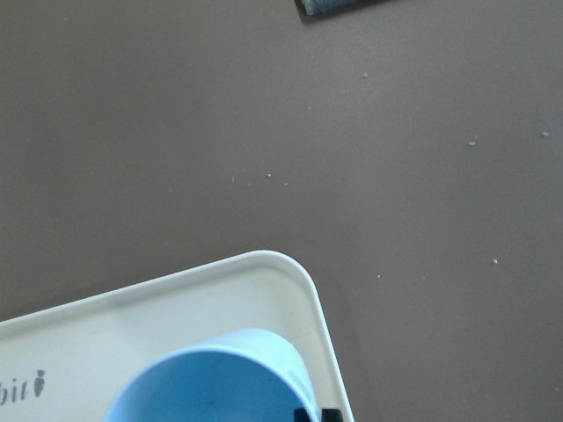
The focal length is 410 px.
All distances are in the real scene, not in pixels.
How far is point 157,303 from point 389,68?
221 millimetres

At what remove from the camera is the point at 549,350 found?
0.792 feet

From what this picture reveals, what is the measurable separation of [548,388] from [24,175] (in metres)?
0.370

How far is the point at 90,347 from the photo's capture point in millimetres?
267

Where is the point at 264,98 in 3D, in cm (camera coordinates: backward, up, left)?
(-28.3, 7.8, 1.3)

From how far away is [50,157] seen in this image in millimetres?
292

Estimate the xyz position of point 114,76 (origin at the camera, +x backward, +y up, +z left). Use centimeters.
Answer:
(-29.7, 9.7, 12.2)

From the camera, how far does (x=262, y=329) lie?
25.7 cm

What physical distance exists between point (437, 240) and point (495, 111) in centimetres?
9.4

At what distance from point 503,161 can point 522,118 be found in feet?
0.104

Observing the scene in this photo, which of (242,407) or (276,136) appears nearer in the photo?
(242,407)

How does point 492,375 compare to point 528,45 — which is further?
point 528,45

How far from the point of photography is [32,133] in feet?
0.972

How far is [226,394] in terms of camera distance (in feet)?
0.755

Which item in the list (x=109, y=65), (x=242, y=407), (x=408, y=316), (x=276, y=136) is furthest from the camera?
(x=109, y=65)

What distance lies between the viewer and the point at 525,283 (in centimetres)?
24.8

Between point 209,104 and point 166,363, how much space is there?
0.171 m

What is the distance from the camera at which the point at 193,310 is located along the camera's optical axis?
264 mm

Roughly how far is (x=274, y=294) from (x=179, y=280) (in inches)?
2.46

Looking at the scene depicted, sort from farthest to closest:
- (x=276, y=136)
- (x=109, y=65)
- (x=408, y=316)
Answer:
(x=109, y=65) → (x=276, y=136) → (x=408, y=316)

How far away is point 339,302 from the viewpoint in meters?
0.257

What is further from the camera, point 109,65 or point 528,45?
point 109,65

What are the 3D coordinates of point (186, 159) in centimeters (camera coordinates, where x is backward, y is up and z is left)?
(-28.2, 3.5, 6.6)
